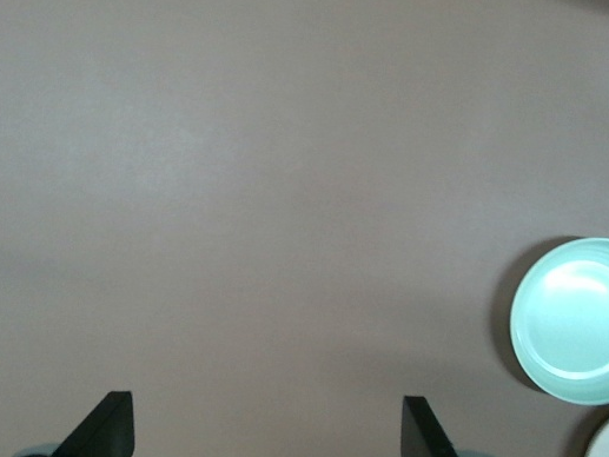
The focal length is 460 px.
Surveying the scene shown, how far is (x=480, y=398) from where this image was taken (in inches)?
21.90

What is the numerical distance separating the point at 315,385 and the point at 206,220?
0.783 feet

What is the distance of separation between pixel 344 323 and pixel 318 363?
0.058 meters

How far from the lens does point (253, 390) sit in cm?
54.7

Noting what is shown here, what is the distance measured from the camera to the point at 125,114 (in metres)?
0.535

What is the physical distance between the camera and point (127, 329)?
0.541m

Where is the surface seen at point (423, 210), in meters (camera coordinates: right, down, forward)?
(0.142, -0.021, 0.549)

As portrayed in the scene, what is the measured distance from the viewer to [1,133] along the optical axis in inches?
20.90

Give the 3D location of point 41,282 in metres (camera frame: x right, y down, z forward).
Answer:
(-0.315, 0.064, 0.536)

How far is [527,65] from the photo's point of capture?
0.549 meters

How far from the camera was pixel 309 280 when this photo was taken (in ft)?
1.792

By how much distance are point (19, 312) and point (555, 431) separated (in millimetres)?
674

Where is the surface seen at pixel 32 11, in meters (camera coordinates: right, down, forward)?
(-0.315, -0.252, 0.529)

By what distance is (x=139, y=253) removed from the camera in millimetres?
539

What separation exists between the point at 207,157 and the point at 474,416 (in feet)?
1.485

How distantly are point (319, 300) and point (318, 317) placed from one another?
0.066 ft

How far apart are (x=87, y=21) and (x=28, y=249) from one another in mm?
276

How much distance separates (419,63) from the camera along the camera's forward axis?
54.5 cm
